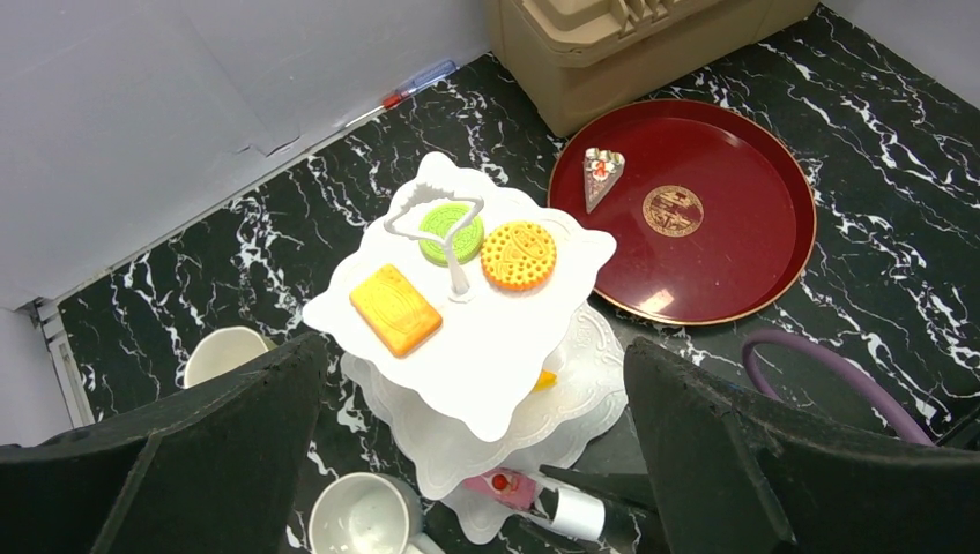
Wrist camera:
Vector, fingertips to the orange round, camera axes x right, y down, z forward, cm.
(2.6, -3.5, 16.3)
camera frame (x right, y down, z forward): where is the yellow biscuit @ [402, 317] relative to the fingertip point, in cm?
(-4.5, 0.4, 15.6)
